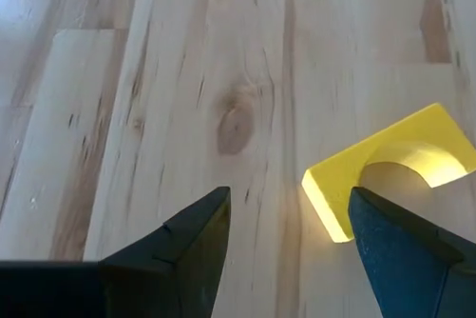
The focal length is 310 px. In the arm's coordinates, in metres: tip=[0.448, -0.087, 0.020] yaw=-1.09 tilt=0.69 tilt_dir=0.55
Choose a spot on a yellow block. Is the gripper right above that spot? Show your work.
Yellow block: at (423, 143)
Spot straight below the gripper: (295, 214)
Gap right in the image ≈ 0.052 m
Gap up in the image ≈ 0.025 m
Image right, in the arm's axes = (cos(yaw), sin(yaw)) = (cos(-1.09), sin(-1.09)) = (0.462, -0.887)
Image up, in the arm's axes = (-sin(yaw), cos(yaw)) = (0.887, 0.462)
Move = gap right × image right + gap up × image up = 0.052 × (0.462, -0.887) + 0.025 × (0.887, 0.462) = (0.046, -0.035) m
Target = tip + move = (0.448, -0.087) + (0.046, -0.035) = (0.494, -0.122) m
Distance to move = √(0.046² + (-0.035)²) = 0.058 m
Lined up (within 0.02 m)? 0.058 ≥ 0.02, so no
